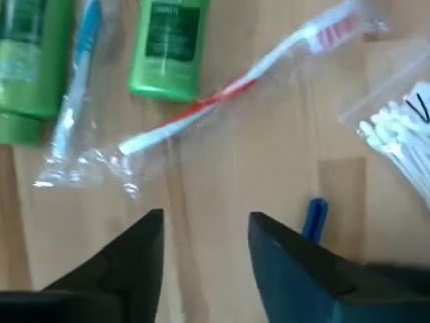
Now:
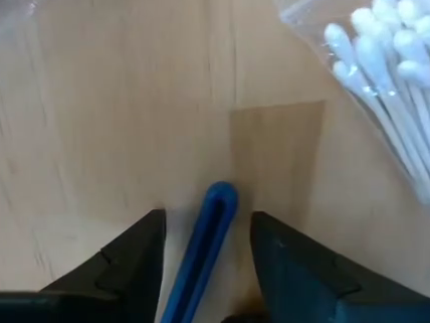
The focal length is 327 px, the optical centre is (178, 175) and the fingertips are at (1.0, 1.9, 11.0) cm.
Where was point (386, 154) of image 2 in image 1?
[405, 184]
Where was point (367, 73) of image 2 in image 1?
[383, 142]
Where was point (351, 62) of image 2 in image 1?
[375, 137]
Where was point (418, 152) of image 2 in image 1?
[420, 180]
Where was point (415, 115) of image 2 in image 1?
[412, 160]
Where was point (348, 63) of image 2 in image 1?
[373, 138]
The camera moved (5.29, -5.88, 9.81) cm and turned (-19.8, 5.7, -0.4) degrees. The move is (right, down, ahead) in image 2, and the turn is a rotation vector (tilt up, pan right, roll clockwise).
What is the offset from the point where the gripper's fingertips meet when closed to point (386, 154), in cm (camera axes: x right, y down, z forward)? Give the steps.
In image 1: (405, 184)
Lens distortion: small
With the camera's turn undone = (405, 184) rotated by (19.8, -5.7, 0.4) degrees = (370, 72)
Disparity in y = 72 − 154 = -82 px
Pixels from centre = 72 − 175 = -103 px
Depth = (focal length × move down − pixels from centre × move ahead) / disparity = (327 × (-5.88) − (-103) × 9.81) / (-82) = (-1922.76 − (-1010.43)) / (-82) = -912.33 / (-82) = 11.1 cm
Right of the camera = (x − centre x) × depth / focal length = (386 − 178) × 11.1 / 327 = 7.1 cm
Down from the camera = (y − centre y) × depth / focal length = (154 − 175) × 11.1 / 327 = -0.7 cm
From the fingertips = (right, down, depth) − fingertips = (7.1, -0.7, 11.1) − (1.0, 1.9, 11.0) = (6.1, -2.6, 0.1) cm
Between the fingers? no
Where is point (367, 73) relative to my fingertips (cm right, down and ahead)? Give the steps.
In image 1: (383, 142)
Lens distortion: small
With the camera's turn undone = (383, 142) rotated by (19.8, -5.7, 0.4) degrees = (358, 26)
Disparity in y = 26 − 73 = -47 px
Pixels from centre = 26 − 175 = -149 px
Depth = (focal length × move down − pixels from centre × move ahead) / disparity = (327 × (-5.88) − (-149) × 9.81) / (-47) = (-1922.76 − (-1461.69)) / (-47) = -461.07 / (-47) = 9.8 cm
Right of the camera = (x − centre x) × depth / focal length = (367 − 178) × 9.8 / 327 = 5.7 cm
Down from the camera = (y − centre y) × depth / focal length = (73 − 175) × 9.8 / 327 = -3.1 cm
From the fingertips = (right, down, depth) − fingertips = (5.7, -3.1, 9.8) − (1.0, 1.9, 11.0) = (4.7, -5.0, -1.2) cm
Between the fingers? no
